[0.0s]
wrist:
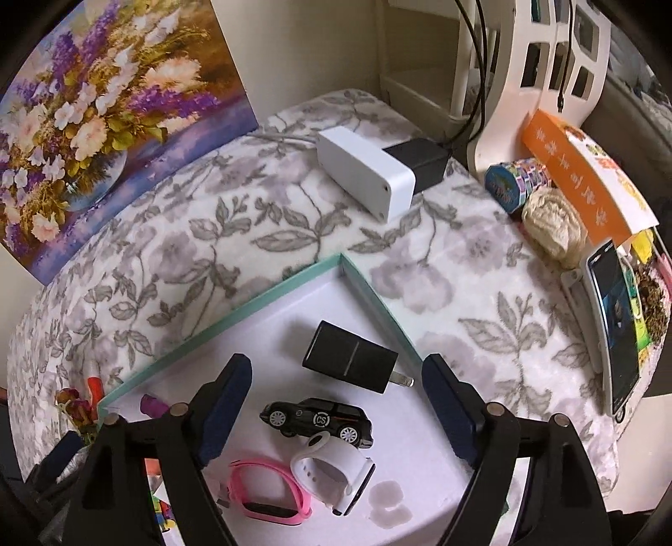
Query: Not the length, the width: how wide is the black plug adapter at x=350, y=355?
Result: 2.7 centimetres.
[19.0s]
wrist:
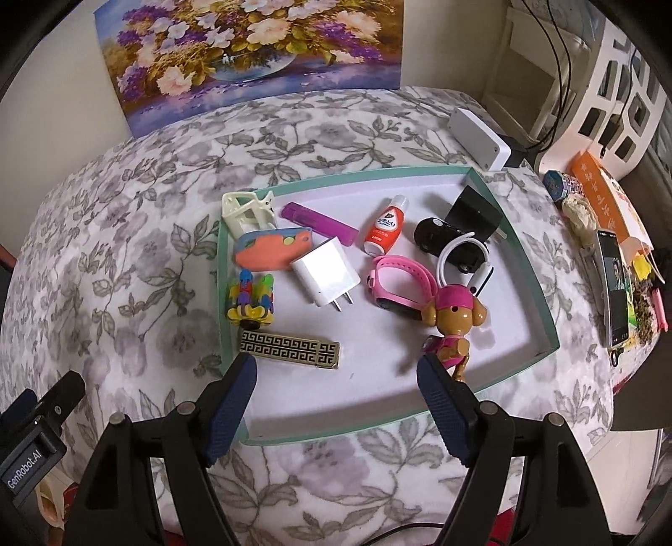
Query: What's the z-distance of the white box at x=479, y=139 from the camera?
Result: 28.1 centimetres.
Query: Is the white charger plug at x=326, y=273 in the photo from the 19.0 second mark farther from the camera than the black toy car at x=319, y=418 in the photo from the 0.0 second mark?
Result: Yes.
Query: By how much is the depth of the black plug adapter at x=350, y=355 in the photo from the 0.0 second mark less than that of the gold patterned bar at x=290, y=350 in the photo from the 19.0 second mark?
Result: 4.9 centimetres.
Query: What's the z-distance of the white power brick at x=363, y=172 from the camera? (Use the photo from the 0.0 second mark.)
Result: 20.2 centimetres.
